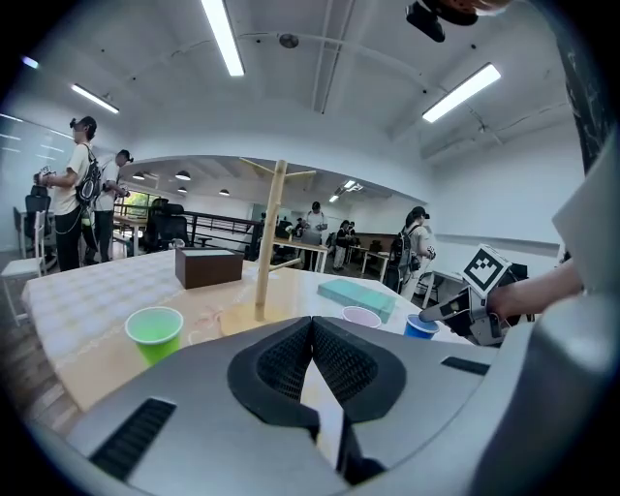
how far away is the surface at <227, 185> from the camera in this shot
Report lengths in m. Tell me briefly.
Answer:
4.29m from the camera.
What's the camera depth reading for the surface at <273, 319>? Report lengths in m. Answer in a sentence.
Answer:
It's roughly 0.30m from the lens.
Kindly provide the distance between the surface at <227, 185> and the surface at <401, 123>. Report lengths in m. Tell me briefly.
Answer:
Just about 5.17m.
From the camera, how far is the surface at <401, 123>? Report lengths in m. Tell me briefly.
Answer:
Close to 2.33m.
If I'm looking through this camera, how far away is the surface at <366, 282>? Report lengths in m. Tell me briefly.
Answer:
About 0.78m from the camera.
